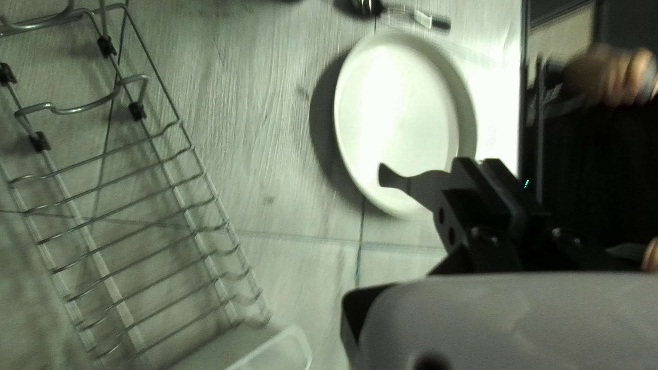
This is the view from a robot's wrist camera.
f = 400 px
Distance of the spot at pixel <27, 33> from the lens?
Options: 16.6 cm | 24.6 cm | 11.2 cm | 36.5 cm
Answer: 36.5 cm
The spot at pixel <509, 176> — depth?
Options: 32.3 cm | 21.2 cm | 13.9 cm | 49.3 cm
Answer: 13.9 cm
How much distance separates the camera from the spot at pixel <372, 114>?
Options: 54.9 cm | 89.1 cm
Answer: 54.9 cm
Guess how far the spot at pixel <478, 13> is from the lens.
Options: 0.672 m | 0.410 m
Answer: 0.672 m
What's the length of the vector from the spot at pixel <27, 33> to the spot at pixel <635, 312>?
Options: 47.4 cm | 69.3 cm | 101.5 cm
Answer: 47.4 cm
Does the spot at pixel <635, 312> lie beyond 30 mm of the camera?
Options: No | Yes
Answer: Yes
